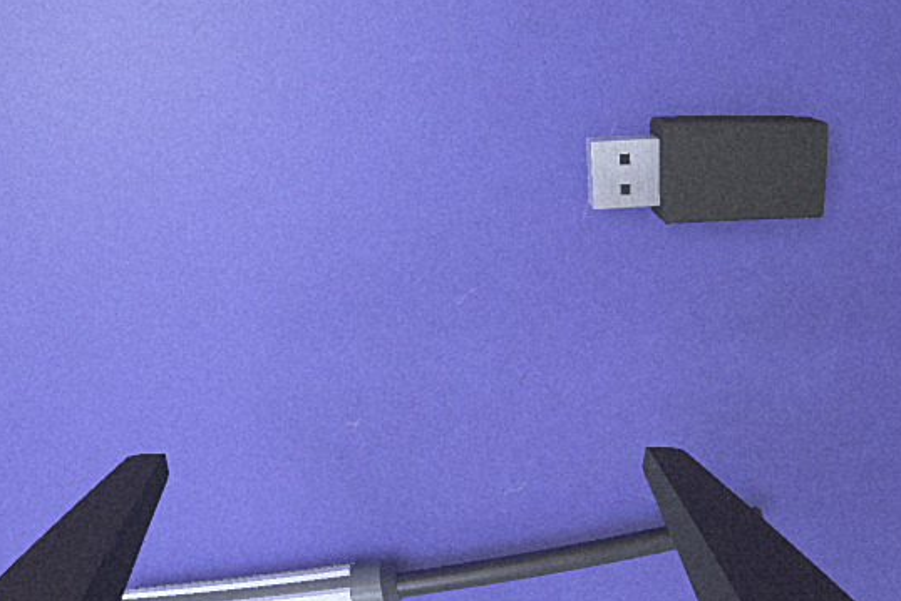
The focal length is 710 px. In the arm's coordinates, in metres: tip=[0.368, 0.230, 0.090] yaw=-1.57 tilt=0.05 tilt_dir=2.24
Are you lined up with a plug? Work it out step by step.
Plug: pixel (714, 168)
Spot straight below the gripper: (411, 352)
Gap right in the image: about 0.051 m
Gap up in the image: about 0.040 m
Image right, in the arm's axes = (cos(yaw), sin(yaw)) = (cos(-1.57), sin(-1.57)) = (0.001, -1.000)
Image up, in the arm's axes = (-sin(yaw), cos(yaw)) = (1.000, 0.001)
Move = gap right * image right + gap up * image up = 0.051 * (0.001, -1.000) + 0.040 * (1.000, 0.001) = (0.040, -0.051) m
New position = tip + move = (0.368, 0.230) + (0.040, -0.051) = (0.408, 0.179) m
Distance to move = sqrt(0.040^2 + (-0.051)^2) = 0.065 m
Lined up (within 0.02 m)? 0.065 >= 0.02, so no
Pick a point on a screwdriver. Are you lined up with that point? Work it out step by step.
Screwdriver: pixel (349, 590)
Spot straight below the gripper: (411, 352)
Gap right in the image: about -0.014 m
Gap up in the image: about -0.053 m
Image right, in the arm's axes = (cos(yaw), sin(yaw)) = (cos(-1.57), sin(-1.57)) = (0.001, -1.000)
Image up, in the arm's axes = (-sin(yaw), cos(yaw)) = (1.000, 0.001)
Move = gap right * image right + gap up * image up = -0.014 * (0.001, -1.000) + (-0.053) * (1.000, 0.001) = (-0.053, 0.014) m
New position = tip + move = (0.368, 0.230) + (-0.053, 0.014) = (0.315, 0.244) m
Distance to move = sqrt((-0.053)^2 + 0.014^2) = 0.055 m
Lined up (within 0.02 m)? 0.055 >= 0.02, so no
